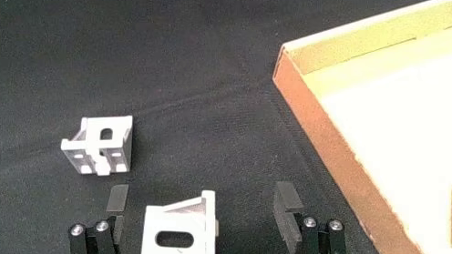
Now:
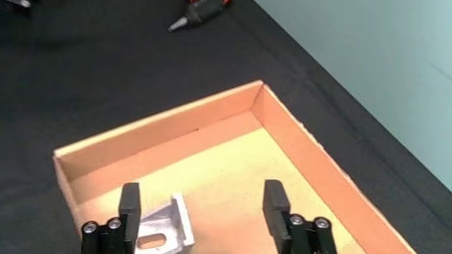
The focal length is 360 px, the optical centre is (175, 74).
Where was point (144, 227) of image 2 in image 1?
[377, 130]
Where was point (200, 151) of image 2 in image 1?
[423, 61]
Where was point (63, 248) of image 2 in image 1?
[291, 143]
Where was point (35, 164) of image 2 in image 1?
[246, 64]
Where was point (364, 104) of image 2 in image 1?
out of view
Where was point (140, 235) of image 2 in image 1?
[374, 138]
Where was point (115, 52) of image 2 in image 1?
out of view
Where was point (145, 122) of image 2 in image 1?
[372, 21]
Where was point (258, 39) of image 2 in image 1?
out of view
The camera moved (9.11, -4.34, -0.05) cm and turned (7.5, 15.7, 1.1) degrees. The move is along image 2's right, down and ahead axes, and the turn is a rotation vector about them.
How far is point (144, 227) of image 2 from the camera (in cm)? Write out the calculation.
Match in image 1: (377, 130)
Lens distortion: small
With the camera's turn undone = (377, 130) rotated by (-7.5, -15.7, -1.1) degrees = (267, 168)
Shift in x = 267 - 144 = 123 px
Pixels from centre = 267 - 175 = 92 px
Depth = (focal length * move right - pixels from centre * move ahead) / shift = (360 * 9.11 - 92 * (-0.05)) / 123 = (3279.6 - (-4.6)) / 123 = 3284.2 / 123 = 26.7 cm
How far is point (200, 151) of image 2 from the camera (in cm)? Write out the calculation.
Match in image 1: (423, 61)
Lens distortion: small
With the camera's turn undone = (423, 61) rotated by (-7.5, -15.7, -1.1) degrees = (299, 104)
Shift in x = 299 - 200 = 99 px
Pixels from centre = 299 - 175 = 124 px
Depth = (focal length * move right - pixels from centre * move ahead) / shift = (360 * 9.11 - 124 * (-0.05)) / 99 = (3279.6 - (-6.2)) / 99 = 3285.8 / 99 = 33.2 cm
